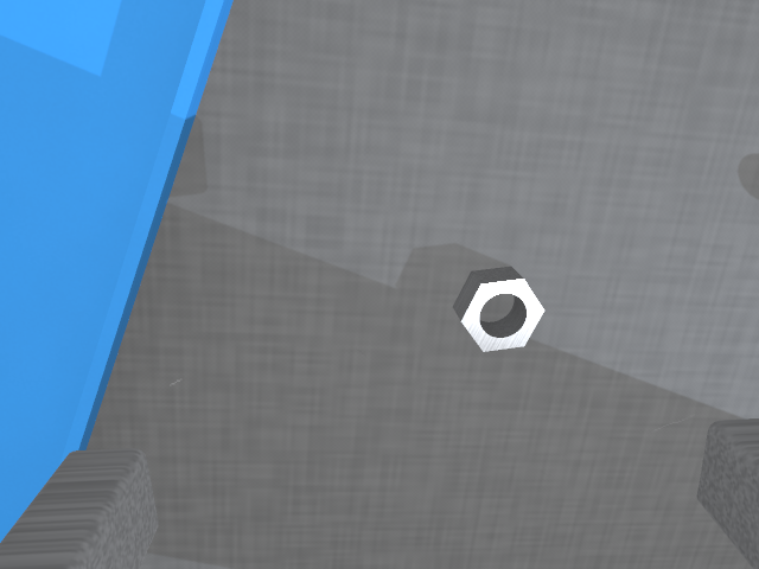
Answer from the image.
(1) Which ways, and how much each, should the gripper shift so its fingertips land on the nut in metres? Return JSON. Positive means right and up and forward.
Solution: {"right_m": 0.028, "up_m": 0.004, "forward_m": 0.058}
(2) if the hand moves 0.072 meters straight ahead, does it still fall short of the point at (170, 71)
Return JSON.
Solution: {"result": false}
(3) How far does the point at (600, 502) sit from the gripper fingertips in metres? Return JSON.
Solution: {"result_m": 0.112}
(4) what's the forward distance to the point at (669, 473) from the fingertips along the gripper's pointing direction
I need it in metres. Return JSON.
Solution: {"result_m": 0.069}
